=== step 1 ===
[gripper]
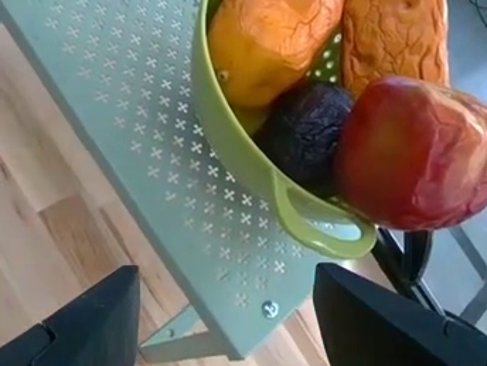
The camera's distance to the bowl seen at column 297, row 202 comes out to 18.9 cm.
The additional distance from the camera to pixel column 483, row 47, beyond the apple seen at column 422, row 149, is 238.4 cm.
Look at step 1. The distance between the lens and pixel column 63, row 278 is 33.7 cm.
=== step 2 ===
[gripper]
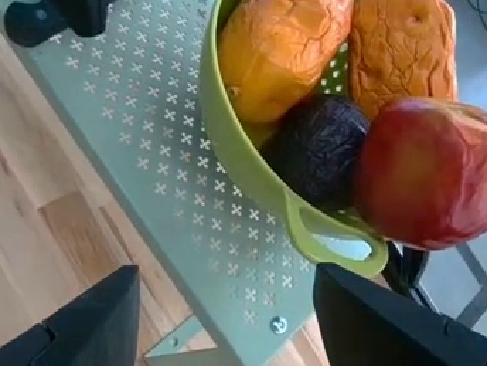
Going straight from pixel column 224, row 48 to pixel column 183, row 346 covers 25.7 cm.
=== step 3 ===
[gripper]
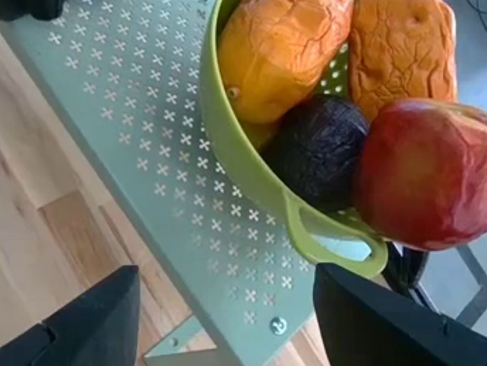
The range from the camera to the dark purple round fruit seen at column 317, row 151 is 21.4 cm.
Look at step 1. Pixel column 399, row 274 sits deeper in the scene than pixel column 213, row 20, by 28.6 cm.
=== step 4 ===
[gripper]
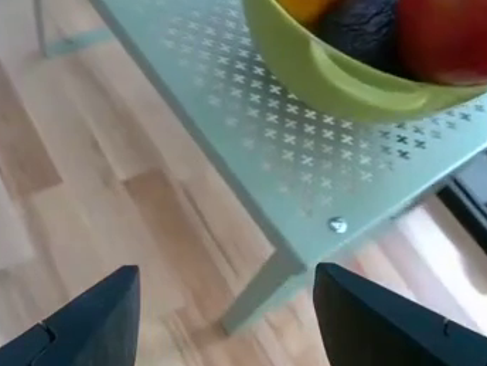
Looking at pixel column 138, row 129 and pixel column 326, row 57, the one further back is pixel column 138, row 129.
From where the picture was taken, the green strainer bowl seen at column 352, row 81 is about 20.0 cm away.
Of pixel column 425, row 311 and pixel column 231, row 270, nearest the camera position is pixel column 425, row 311.
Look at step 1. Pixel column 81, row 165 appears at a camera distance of 37.7 cm.
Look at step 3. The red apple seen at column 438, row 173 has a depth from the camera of 17.5 cm.
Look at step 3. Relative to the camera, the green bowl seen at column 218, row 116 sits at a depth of 19.6 cm.
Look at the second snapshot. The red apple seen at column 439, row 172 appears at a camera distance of 17.5 cm.
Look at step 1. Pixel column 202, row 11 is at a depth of 19.6 cm.
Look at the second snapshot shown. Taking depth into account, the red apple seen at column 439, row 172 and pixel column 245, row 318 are 12.0 cm apart.
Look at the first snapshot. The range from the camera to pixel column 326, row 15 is 21.5 cm.
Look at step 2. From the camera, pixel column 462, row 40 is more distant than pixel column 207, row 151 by 221.6 cm.
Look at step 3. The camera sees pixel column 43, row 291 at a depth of 32.7 cm.
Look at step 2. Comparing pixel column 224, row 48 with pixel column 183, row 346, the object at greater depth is pixel column 183, row 346.
